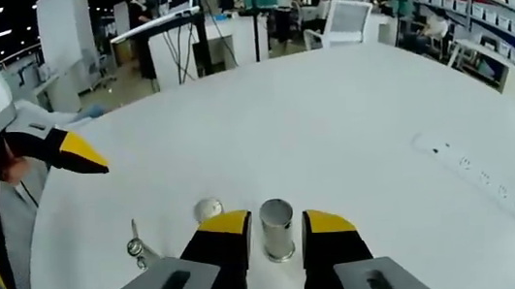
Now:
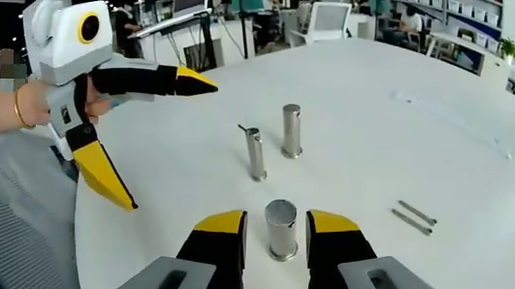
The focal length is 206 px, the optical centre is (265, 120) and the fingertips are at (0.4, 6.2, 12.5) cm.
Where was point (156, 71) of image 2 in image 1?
[44, 140]
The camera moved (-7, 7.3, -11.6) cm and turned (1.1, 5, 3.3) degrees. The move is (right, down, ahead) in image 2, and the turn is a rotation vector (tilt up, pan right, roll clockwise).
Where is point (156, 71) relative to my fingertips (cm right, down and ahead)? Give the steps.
In image 1: (44, 140)
Lens distortion: too large to triangulate
Depth by eye ≈ 18.7 cm
Right of the camera ≈ -11.3 cm
Down from the camera ≈ -5.0 cm
From the fingertips = (right, down, depth) - fingertips = (-11.3, -5.0, 18.7) - (0.4, 6.2, 12.5) = (-11.7, -11.2, 6.2) cm
Is that point where the fingertips would close? no
